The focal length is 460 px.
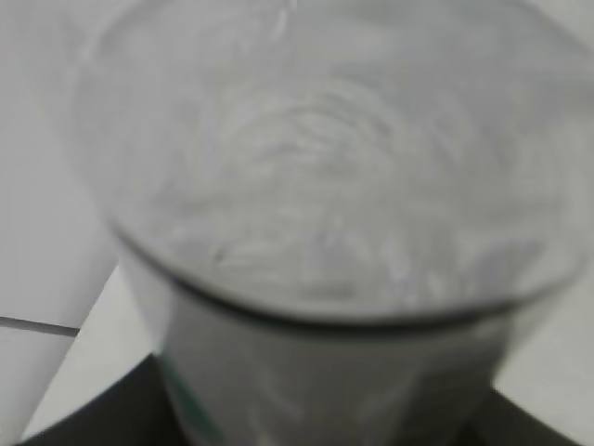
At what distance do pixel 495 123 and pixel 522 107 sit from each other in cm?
1.9

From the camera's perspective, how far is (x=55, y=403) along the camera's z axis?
0.32 m

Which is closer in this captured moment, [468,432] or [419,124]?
[468,432]

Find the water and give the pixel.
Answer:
(325, 214)

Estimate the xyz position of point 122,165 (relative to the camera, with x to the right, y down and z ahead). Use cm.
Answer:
(-9.7, -2.3, 25.5)

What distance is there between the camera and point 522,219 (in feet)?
0.72

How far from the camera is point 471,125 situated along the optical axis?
25.8 cm

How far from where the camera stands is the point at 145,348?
11.41 inches

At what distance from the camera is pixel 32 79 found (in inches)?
11.31

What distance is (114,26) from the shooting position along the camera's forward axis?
1.027 ft

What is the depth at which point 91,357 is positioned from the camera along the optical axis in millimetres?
313

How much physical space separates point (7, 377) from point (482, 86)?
1.197 feet

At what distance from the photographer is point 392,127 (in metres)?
0.27

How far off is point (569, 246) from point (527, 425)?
158 mm

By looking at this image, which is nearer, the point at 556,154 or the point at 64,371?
the point at 556,154

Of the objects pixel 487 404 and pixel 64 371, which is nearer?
pixel 487 404

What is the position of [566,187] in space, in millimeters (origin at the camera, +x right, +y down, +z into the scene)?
(132, -10, 225)

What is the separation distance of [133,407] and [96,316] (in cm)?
28.0
